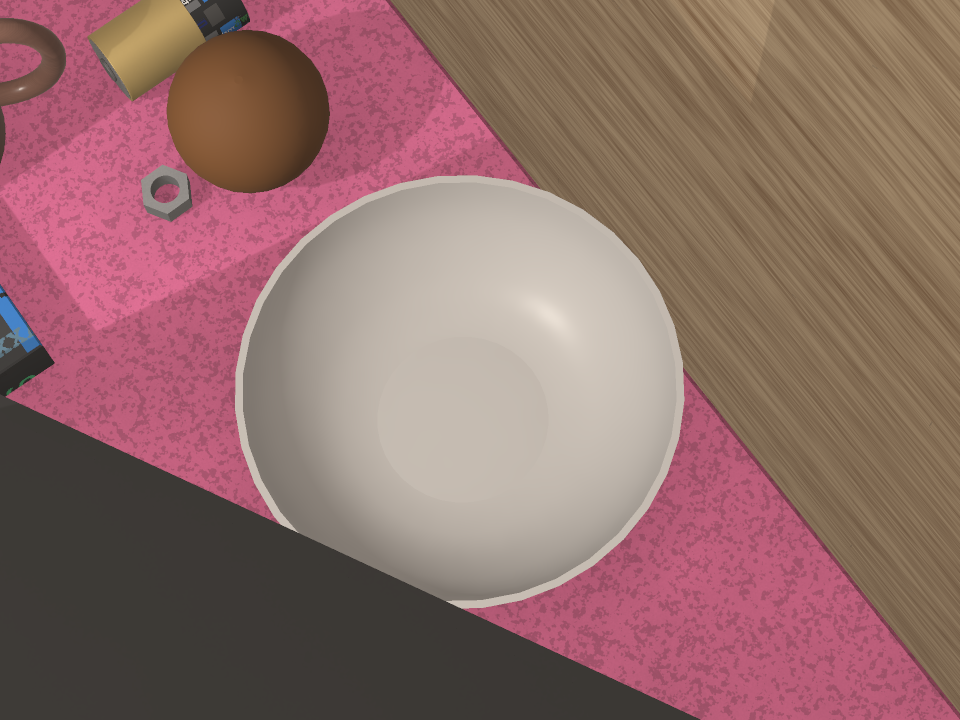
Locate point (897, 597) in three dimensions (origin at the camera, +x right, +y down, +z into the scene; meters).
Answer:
(0.262, 0.149, 1.457)

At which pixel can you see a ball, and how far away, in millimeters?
(248, 111), 924 millimeters

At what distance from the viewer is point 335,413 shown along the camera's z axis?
94.7 centimetres

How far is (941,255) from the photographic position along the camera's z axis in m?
1.020

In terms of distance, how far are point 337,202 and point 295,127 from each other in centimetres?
5.6

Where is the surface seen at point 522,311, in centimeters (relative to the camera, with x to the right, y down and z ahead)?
(1.7, -2.0, 95.7)

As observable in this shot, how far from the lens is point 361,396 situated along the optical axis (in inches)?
37.46

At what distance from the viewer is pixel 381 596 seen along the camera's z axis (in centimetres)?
46.7

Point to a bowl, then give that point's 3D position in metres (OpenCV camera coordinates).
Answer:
[461, 388], at (-0.008, 0.012, 0.953)

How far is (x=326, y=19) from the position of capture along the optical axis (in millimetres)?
1004

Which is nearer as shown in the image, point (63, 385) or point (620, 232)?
point (63, 385)

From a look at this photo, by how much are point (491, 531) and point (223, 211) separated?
0.179 meters

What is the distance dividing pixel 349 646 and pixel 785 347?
2.906 ft

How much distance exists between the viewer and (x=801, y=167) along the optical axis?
1.108 meters

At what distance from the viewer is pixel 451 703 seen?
46.1cm

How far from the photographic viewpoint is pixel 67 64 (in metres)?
1.001

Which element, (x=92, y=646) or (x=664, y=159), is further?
(x=664, y=159)

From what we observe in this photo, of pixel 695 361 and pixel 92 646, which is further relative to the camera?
pixel 695 361

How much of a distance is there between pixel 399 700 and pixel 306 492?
464 mm
